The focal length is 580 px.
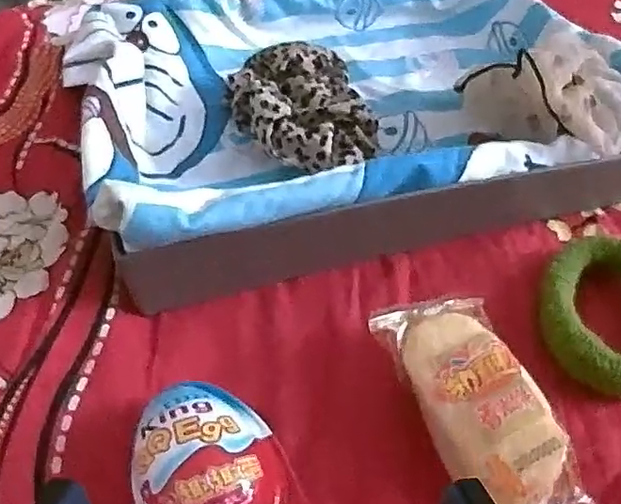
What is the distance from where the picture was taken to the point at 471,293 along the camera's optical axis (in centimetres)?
25.4

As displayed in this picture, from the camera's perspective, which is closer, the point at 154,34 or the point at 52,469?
the point at 52,469

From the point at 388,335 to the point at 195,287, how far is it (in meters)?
0.086

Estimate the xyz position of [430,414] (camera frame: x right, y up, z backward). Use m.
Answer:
(0.044, -0.057, -0.200)

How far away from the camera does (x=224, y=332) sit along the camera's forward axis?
0.244 metres

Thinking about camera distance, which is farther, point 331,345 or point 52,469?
point 331,345

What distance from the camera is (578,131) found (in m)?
0.256

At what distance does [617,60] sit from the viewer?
0.987 ft

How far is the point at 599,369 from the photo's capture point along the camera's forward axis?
0.207m

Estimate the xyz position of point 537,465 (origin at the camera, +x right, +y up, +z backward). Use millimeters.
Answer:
(78, -69, -175)

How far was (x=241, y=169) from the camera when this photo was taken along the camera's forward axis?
0.307 metres

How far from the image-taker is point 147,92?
34.1 cm

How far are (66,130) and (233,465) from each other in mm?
245

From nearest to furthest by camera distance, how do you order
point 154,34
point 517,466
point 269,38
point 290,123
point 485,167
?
1. point 517,466
2. point 485,167
3. point 290,123
4. point 154,34
5. point 269,38

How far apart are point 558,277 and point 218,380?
152 millimetres

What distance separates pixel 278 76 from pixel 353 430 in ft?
0.669

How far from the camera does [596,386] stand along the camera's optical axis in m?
0.211

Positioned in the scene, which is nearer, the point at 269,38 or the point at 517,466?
the point at 517,466

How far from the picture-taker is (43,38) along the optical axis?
0.408 metres

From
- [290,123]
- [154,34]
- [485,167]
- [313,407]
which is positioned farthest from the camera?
[154,34]

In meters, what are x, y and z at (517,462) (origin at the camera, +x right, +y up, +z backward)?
(0.070, -0.068, -0.177)

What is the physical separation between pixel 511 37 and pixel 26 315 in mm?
362

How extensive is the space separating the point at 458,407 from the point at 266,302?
0.099 metres
